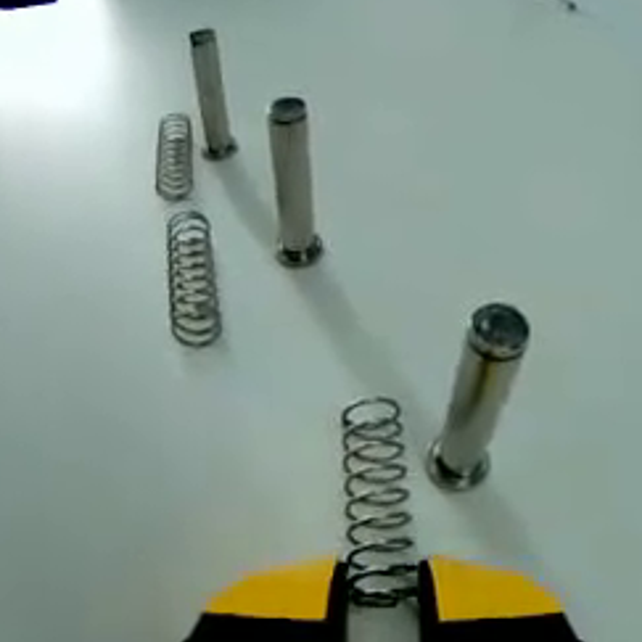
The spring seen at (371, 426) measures 1.6 cm across.
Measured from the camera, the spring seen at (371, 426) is 14.8 cm away.
